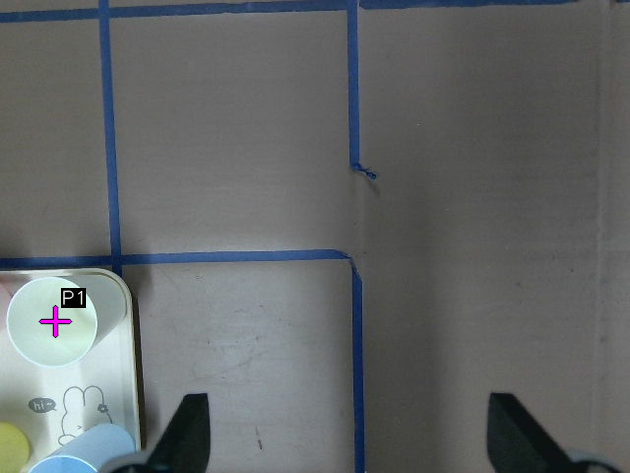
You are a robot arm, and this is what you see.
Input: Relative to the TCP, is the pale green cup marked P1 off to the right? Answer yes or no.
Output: no
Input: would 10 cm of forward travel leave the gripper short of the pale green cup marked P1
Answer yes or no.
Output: yes
